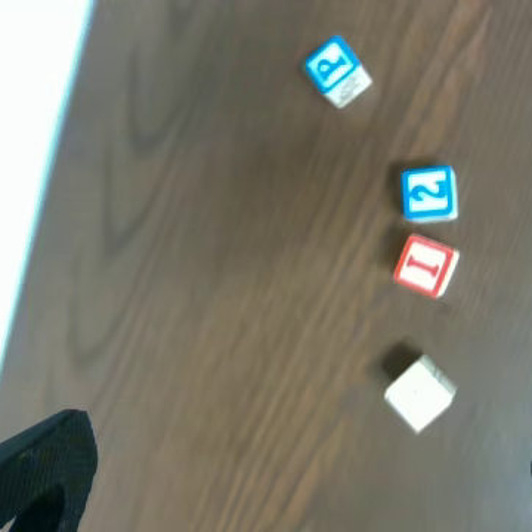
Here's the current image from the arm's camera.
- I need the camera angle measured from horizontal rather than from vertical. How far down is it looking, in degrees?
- approximately 63°
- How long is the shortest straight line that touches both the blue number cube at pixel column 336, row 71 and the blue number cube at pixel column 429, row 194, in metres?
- approximately 0.072 metres
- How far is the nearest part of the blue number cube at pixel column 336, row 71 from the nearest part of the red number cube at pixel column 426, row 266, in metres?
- approximately 0.107 metres
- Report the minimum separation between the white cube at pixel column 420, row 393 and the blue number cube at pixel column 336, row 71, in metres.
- approximately 0.177 metres
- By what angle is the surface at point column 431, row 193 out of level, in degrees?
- approximately 1°
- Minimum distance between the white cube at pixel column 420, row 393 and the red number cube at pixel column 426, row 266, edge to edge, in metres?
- approximately 0.040 metres
